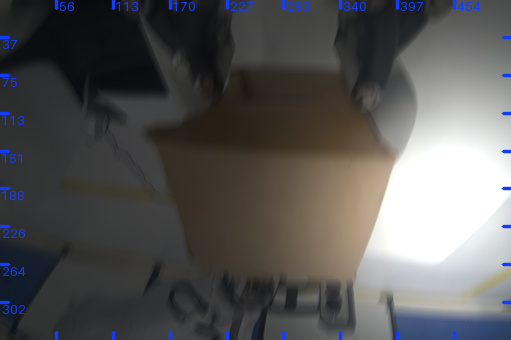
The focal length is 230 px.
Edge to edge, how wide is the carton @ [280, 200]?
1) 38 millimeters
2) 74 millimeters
2
